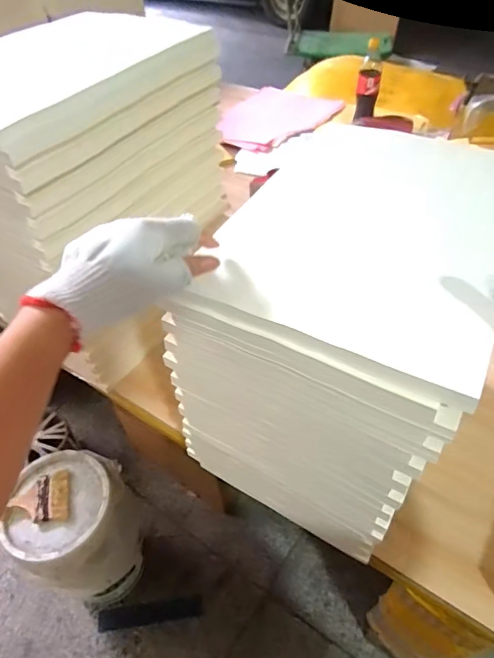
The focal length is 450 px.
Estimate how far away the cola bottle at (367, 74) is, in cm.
124.1
